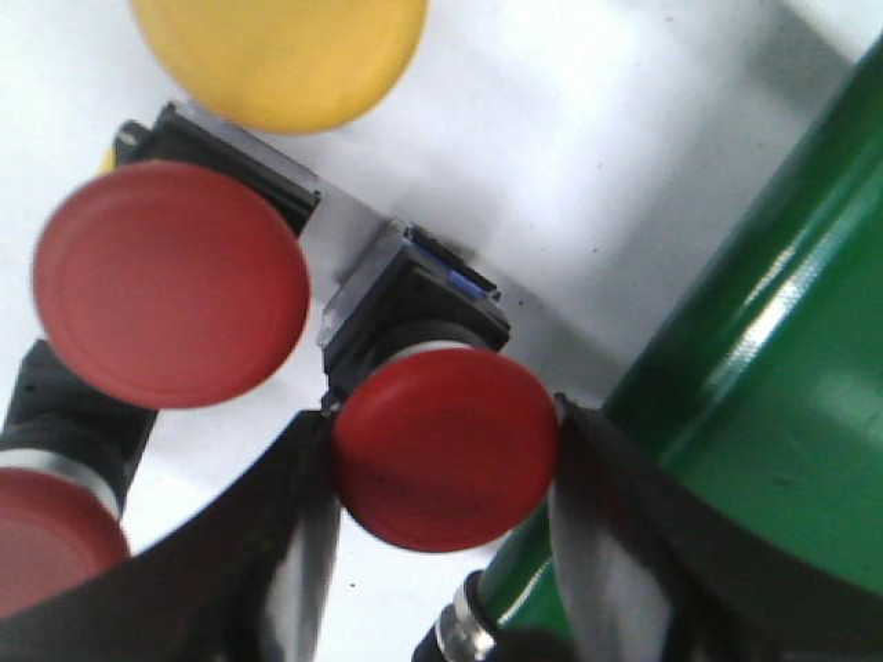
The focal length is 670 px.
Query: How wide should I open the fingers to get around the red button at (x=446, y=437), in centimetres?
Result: 3.8 centimetres
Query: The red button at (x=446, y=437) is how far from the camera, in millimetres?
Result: 112 millimetres
